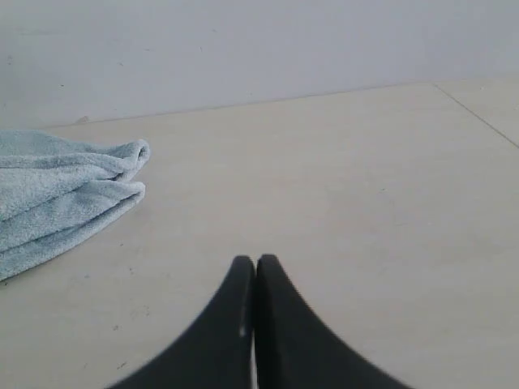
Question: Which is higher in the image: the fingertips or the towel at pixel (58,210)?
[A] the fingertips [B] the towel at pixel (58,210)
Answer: B

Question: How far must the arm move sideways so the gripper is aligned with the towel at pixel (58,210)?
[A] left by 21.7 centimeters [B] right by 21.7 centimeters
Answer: A

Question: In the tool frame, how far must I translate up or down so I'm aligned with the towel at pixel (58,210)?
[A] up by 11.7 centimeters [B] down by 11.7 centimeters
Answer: B

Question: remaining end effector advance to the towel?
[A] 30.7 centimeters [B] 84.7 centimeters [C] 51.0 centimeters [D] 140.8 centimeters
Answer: A

